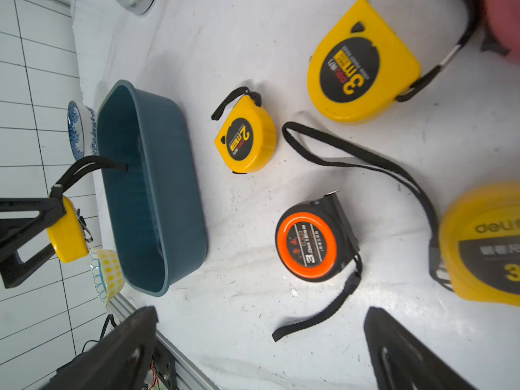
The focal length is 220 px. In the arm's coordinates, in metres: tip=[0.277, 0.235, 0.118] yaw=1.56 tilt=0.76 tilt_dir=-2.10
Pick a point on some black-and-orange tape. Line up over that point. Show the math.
Black-and-orange tape: pixel (315, 236)
Going straight down, the gripper lands at: (326, 266)
Gap right in the image: about -0.009 m
Gap up in the image: about 0.017 m
Image right, in the arm's axes = (cos(yaw), sin(yaw)) = (cos(1.56), sin(1.56)) = (0.011, 1.000)
Image up, in the arm's axes = (-sin(yaw), cos(yaw)) = (-1.000, 0.011)
Move = gap right * image right + gap up * image up = -0.009 * (0.011, 1.000) + 0.017 * (-1.000, 0.011) = (-0.017, -0.009) m
Target = tip + move = (0.277, 0.235) + (-0.017, -0.009) = (0.260, 0.226) m
Length of the move = sqrt((-0.017)^2 + (-0.009)^2) = 0.019 m
Lined up before the move (within 0.02 m)? 0.019 < 0.02, so yes
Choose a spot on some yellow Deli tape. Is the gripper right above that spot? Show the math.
Yellow Deli tape: pixel (511, 246)
Going straight down, the gripper lands at: (326, 266)
Gap right in the image: about 0.083 m
Gap up in the image: about 0.028 m
Image right, in the arm's axes = (cos(yaw), sin(yaw)) = (cos(1.56), sin(1.56)) = (0.011, 1.000)
Image up, in the arm's axes = (-sin(yaw), cos(yaw)) = (-1.000, 0.011)
Move = gap right * image right + gap up * image up = 0.083 * (0.011, 1.000) + 0.028 * (-1.000, 0.011) = (-0.027, 0.083) m
Target = tip + move = (0.277, 0.235) + (-0.027, 0.083) = (0.250, 0.318) m
Length of the move = sqrt((-0.027)^2 + 0.083^2) = 0.087 m
Lined up (within 0.02 m)? 0.087 >= 0.02, so no
